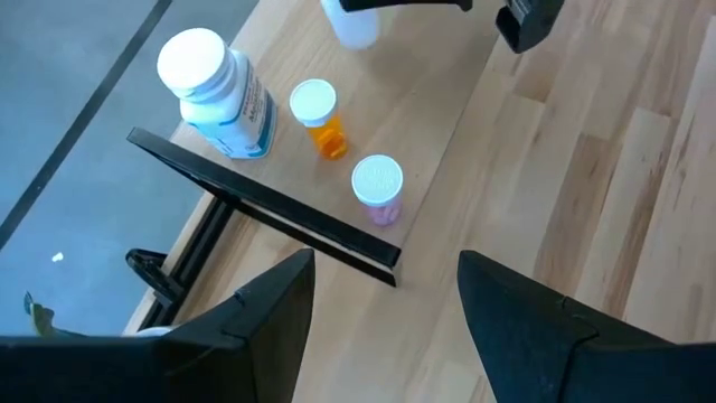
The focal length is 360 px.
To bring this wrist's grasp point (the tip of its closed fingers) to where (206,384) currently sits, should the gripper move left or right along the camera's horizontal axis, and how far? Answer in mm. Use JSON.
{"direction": "left", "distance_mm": 28}

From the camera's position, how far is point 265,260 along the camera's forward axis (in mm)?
399

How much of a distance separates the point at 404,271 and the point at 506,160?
0.166m

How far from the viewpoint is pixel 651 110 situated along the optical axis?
0.393m

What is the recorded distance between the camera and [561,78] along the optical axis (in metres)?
0.417

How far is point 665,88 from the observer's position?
1.306 feet

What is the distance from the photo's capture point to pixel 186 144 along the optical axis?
0.889 feet

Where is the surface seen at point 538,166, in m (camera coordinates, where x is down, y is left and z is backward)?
(-0.042, -0.193, -0.391)

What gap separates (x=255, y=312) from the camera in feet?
0.216

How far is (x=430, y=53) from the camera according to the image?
274 millimetres

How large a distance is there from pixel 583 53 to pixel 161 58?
17.55 inches

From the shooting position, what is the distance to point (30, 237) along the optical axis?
140.0 cm

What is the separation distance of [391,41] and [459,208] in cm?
18.9

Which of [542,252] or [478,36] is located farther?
[542,252]

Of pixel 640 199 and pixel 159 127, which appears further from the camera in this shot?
pixel 159 127

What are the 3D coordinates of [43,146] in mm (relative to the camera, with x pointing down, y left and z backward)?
(-248, 1339, -1510)

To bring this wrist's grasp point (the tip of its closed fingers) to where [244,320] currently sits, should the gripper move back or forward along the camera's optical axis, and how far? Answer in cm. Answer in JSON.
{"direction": "back", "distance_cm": 4.6}

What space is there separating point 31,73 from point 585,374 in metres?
2.277

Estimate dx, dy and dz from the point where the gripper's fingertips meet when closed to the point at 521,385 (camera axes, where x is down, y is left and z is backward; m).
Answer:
(0.018, -0.023, 0.035)

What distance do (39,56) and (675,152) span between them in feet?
7.536

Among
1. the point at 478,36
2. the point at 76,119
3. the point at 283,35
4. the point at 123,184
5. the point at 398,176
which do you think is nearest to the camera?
the point at 398,176

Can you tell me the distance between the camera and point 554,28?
0.437 metres

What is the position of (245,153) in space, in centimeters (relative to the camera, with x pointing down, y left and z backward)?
(-3.5, 8.0, -25.1)

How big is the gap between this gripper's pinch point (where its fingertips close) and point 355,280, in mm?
280

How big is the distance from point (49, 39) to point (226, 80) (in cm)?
213.4

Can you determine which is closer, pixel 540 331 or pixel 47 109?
pixel 540 331

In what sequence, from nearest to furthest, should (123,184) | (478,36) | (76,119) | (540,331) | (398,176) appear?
1. (540,331)
2. (398,176)
3. (478,36)
4. (123,184)
5. (76,119)
